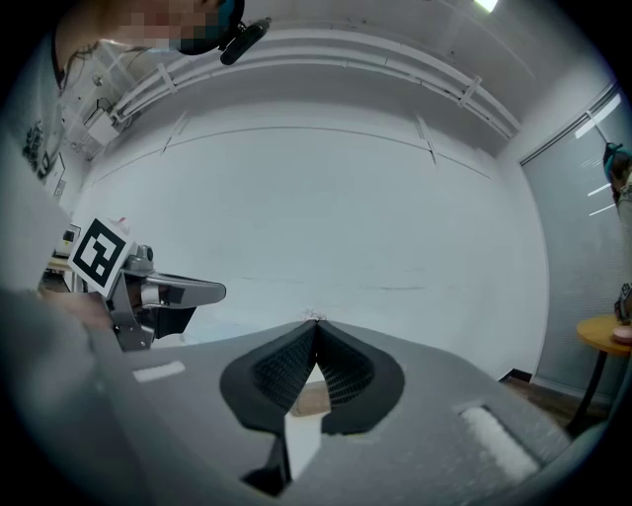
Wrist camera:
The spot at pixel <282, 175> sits 0.810 m from the camera.
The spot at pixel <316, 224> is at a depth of 0.762 m.
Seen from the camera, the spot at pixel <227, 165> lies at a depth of 0.823 m.
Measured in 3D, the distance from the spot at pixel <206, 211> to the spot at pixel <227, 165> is 0.342 m.
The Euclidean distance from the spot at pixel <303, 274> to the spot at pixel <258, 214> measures 0.402 m.
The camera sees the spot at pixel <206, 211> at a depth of 0.769 m.
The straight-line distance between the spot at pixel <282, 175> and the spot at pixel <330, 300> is 0.742 m.
